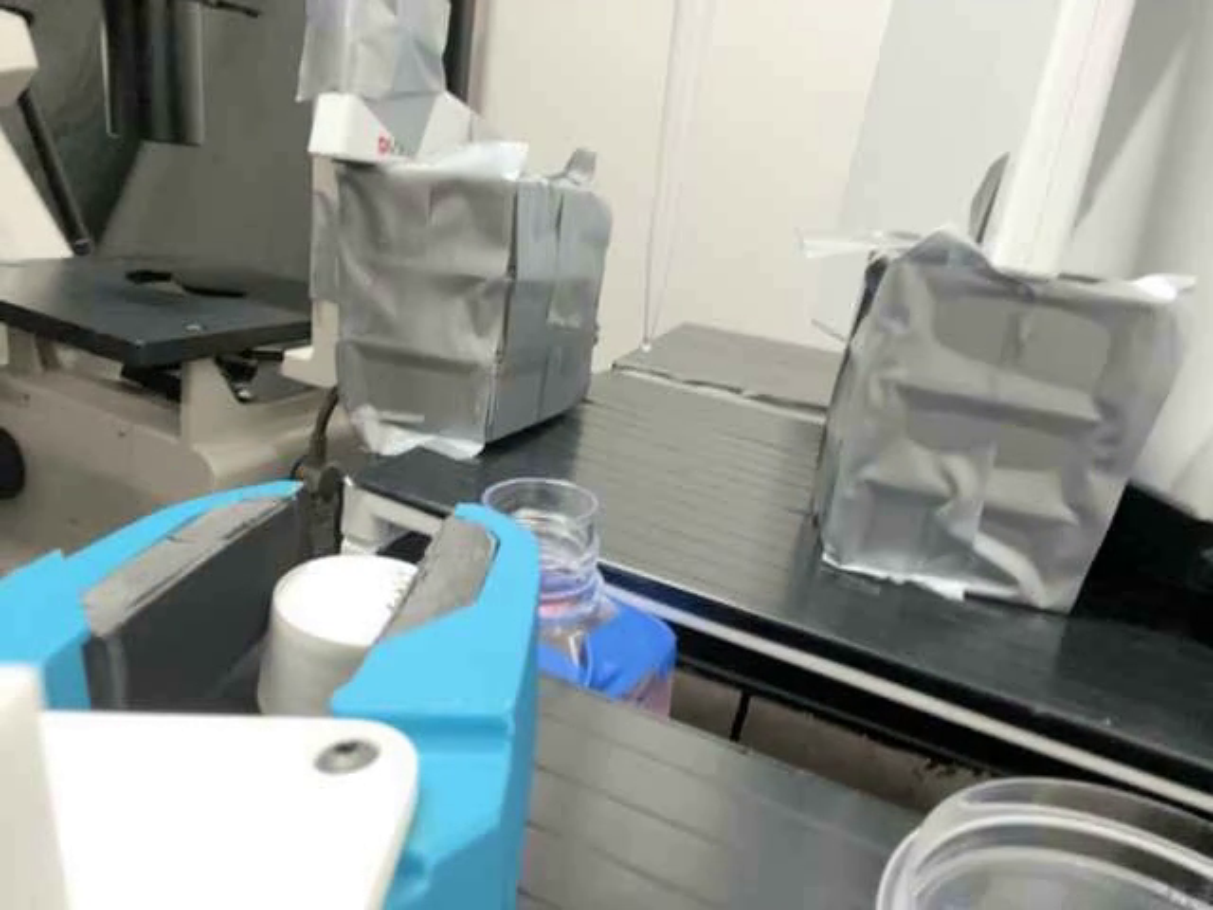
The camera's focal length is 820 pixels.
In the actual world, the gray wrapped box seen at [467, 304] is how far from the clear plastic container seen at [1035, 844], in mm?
276mm
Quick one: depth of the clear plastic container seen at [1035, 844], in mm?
163mm
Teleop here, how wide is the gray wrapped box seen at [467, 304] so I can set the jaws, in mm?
126mm
